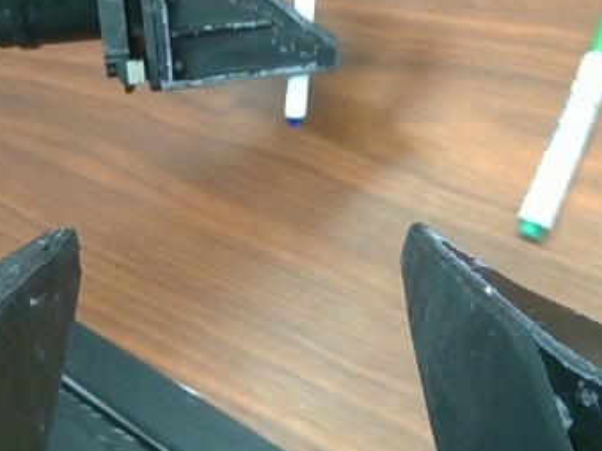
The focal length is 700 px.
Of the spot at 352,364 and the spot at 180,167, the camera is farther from the spot at 180,167.
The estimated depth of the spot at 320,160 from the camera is thirty-eight centimetres.
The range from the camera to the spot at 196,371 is thirty-eight centimetres.
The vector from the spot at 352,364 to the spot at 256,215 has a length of ten centimetres.
